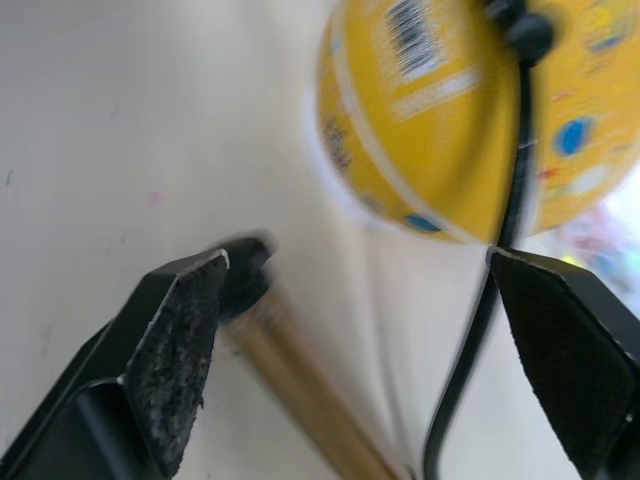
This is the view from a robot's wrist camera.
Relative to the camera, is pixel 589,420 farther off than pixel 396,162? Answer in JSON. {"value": false}
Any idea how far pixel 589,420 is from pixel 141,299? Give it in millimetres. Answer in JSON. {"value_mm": 79}
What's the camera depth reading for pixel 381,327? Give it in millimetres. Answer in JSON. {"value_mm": 227}
